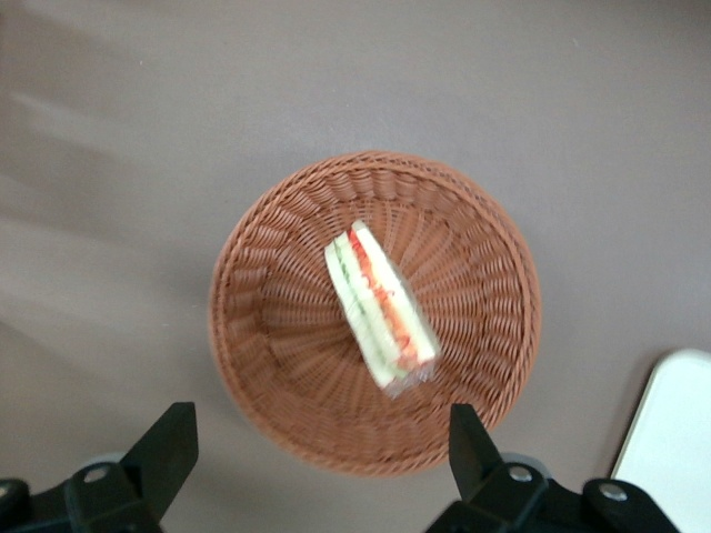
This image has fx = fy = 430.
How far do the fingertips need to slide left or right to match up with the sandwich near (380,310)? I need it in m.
right: 0.030 meters
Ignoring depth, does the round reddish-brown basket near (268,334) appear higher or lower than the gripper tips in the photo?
higher
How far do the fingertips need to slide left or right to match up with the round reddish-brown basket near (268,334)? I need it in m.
left: 0.075 meters
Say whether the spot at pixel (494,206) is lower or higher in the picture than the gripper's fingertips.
higher
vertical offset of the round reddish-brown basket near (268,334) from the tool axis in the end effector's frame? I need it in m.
down: 0.052 meters
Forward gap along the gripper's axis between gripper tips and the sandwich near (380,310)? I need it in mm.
171 millimeters
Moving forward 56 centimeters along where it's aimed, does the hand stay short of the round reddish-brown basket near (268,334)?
no
